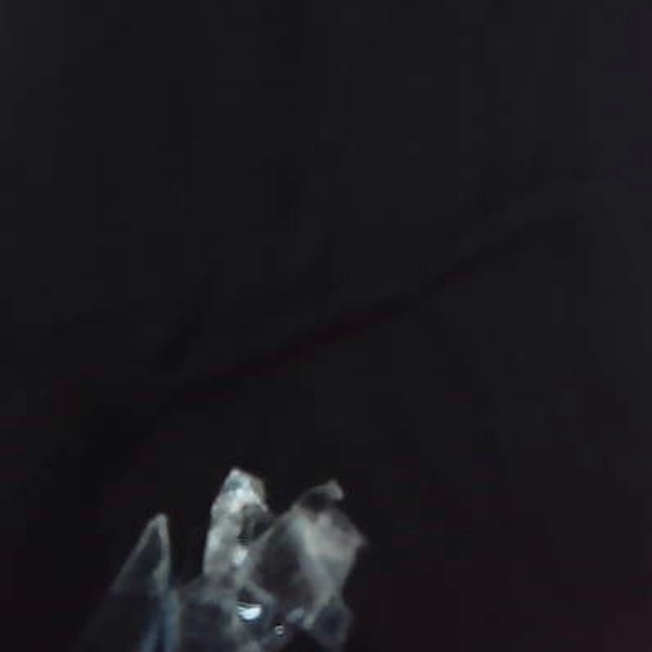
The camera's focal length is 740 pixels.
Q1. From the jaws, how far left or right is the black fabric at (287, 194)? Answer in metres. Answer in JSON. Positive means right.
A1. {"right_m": 0.019}

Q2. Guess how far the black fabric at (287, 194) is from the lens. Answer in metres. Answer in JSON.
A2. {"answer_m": 0.221}

